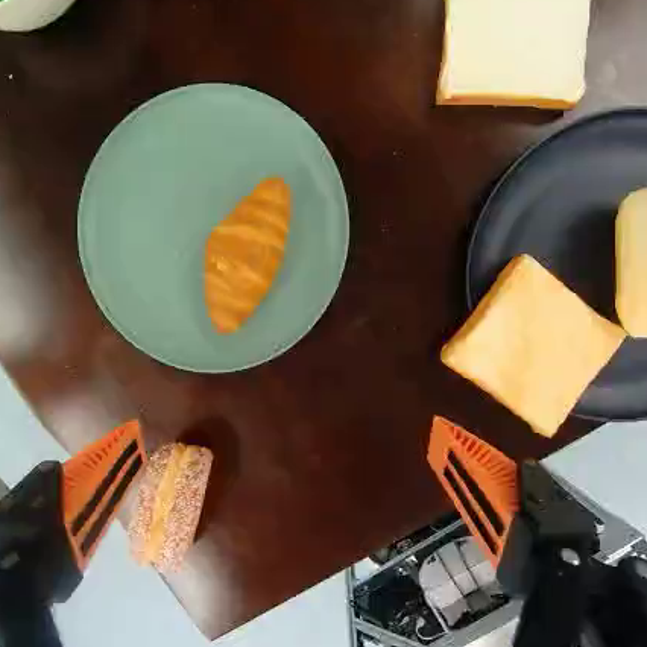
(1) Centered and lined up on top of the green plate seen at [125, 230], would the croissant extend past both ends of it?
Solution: No.
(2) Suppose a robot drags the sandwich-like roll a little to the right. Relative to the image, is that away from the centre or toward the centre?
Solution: Toward the centre.
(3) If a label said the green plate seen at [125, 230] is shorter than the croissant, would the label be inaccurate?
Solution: Yes.
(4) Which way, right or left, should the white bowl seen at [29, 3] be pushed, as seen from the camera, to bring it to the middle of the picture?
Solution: Right.
